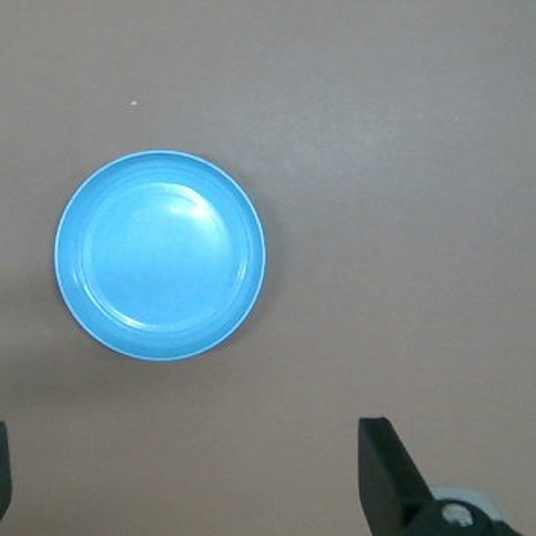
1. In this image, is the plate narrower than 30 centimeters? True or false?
true
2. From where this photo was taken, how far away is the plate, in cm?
57.1 centimeters
